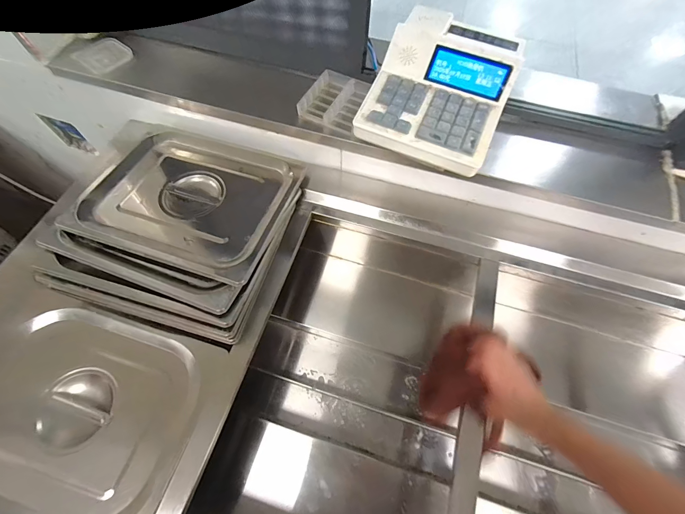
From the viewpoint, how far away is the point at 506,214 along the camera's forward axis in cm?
55.8

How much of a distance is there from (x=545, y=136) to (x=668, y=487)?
19.87 inches

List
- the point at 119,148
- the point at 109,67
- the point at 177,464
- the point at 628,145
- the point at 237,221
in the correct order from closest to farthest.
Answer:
1. the point at 177,464
2. the point at 628,145
3. the point at 109,67
4. the point at 119,148
5. the point at 237,221

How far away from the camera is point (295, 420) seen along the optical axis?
1.985ft

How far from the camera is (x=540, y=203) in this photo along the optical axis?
52.8 centimetres

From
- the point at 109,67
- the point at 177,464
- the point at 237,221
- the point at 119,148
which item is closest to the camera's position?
the point at 177,464

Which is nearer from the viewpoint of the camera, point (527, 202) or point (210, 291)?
point (210, 291)

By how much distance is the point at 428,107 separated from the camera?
0.457m

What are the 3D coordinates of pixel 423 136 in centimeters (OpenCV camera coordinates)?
(11.6, -17.2, 44.2)

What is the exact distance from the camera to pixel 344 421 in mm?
609

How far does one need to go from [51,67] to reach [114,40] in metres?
0.124

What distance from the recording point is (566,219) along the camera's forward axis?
0.531 metres

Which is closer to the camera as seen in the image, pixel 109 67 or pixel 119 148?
pixel 109 67

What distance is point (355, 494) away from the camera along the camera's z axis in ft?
1.673

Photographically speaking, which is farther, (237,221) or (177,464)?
(237,221)

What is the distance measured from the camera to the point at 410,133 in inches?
17.62

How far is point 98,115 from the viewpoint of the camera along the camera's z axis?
2.289 ft

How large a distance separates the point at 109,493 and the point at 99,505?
0.050ft

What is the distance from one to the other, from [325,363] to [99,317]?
405mm

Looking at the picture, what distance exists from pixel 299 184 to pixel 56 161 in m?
0.888

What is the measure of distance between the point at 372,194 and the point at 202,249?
13.08 inches

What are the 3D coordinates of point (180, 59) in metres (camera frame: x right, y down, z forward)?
(-0.326, -0.398, 0.622)

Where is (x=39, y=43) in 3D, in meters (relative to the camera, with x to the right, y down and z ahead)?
(-0.555, -0.392, 0.566)
